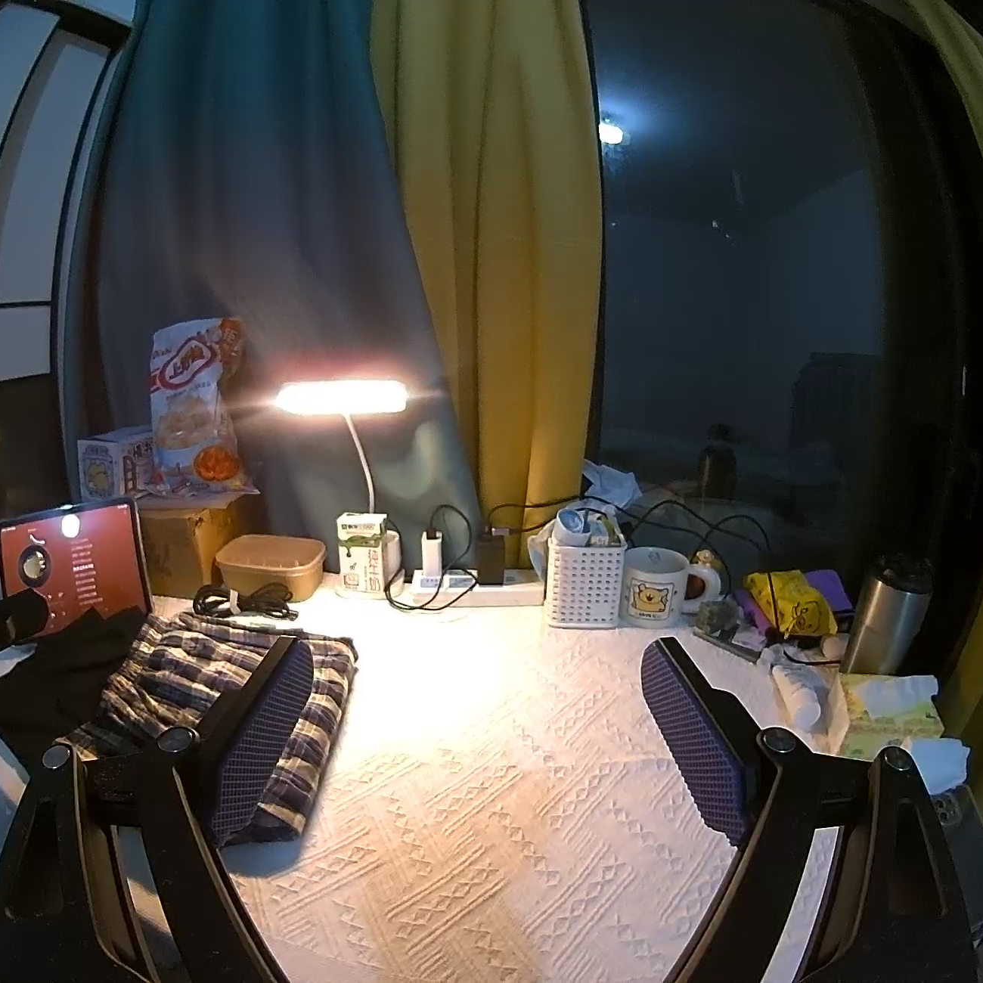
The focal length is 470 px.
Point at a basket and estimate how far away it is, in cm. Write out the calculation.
Position in the image: (584, 578)
Edges: (546, 580), (622, 585)
Size in pixels = √((622 - 546)² + (585 - 580)²) = 76 px
Real size ≈ 9.7 cm
Distance = focal length · real size / size in pixels = 470 · 9.7 / 76 = 60.0 cm
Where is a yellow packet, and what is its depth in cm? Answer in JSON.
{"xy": [803, 609], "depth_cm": 46.8}
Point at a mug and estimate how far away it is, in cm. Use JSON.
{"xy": [655, 575], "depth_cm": 55.6}
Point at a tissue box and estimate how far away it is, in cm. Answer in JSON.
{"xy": [845, 735], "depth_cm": 28.6}
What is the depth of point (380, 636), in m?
0.56
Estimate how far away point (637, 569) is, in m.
0.57
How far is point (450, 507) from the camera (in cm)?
64.9
